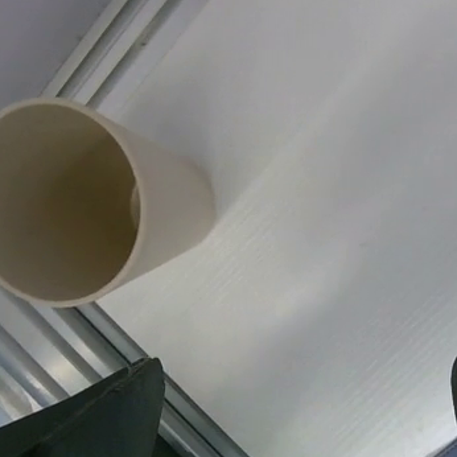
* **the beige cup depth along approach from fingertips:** 5.7 inches
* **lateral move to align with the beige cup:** left by 5.1 inches
